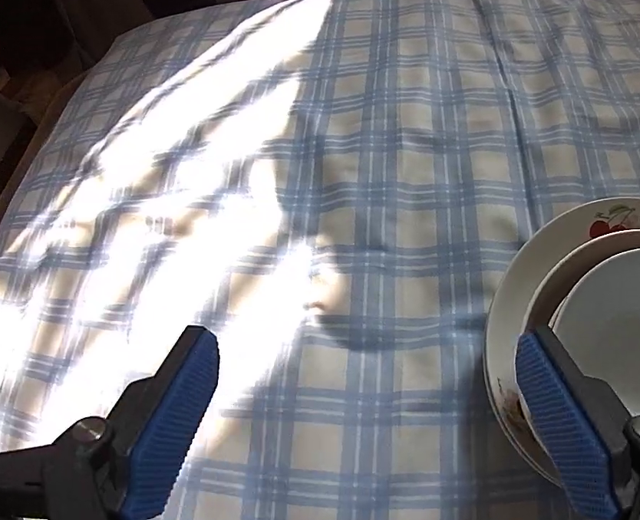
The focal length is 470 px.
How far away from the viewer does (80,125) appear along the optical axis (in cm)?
48.9

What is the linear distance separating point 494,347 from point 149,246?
0.26m

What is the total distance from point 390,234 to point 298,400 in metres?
0.13

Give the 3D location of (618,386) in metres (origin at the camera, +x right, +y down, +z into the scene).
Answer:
(0.141, 0.065, 0.191)

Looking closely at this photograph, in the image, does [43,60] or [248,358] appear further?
[43,60]

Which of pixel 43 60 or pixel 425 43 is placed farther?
pixel 43 60

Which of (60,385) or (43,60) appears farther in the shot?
(43,60)

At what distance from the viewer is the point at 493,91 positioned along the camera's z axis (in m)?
0.37

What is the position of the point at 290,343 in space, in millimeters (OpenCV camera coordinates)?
(-19, 53, 301)

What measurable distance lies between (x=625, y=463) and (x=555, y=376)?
0.091 ft

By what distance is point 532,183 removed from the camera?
31.8 cm

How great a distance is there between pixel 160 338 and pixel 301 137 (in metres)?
0.20

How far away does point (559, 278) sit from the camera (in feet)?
0.69

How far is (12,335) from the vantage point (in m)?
0.35

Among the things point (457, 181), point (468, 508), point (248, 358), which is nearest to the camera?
point (468, 508)

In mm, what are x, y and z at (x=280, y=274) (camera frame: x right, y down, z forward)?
(-27, 10, 327)

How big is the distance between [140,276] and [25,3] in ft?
3.07

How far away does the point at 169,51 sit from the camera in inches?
20.18

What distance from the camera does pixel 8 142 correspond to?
43.65 inches

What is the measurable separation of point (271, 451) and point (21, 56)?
1.12 metres

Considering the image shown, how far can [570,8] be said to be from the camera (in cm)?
41.9

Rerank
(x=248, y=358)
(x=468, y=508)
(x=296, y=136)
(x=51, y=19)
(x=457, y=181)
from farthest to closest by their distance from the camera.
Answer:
(x=51, y=19) > (x=296, y=136) > (x=457, y=181) > (x=248, y=358) > (x=468, y=508)

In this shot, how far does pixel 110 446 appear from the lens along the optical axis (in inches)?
2.93
